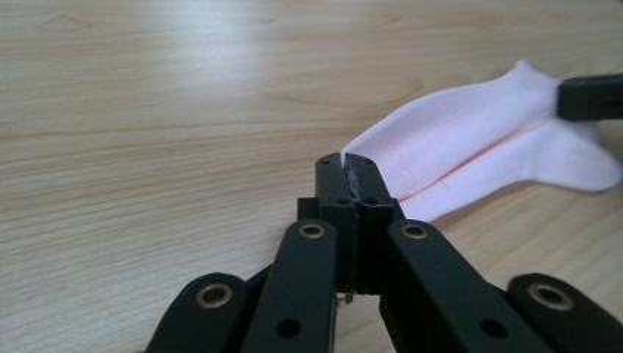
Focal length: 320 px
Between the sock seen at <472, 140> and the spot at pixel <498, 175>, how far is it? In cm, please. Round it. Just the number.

2

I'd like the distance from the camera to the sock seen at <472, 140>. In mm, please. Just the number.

170

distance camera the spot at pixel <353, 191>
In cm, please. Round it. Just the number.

9

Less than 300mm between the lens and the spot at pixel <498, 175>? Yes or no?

yes

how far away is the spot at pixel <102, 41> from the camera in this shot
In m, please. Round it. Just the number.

0.14

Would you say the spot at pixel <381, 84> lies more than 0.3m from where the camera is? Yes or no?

no

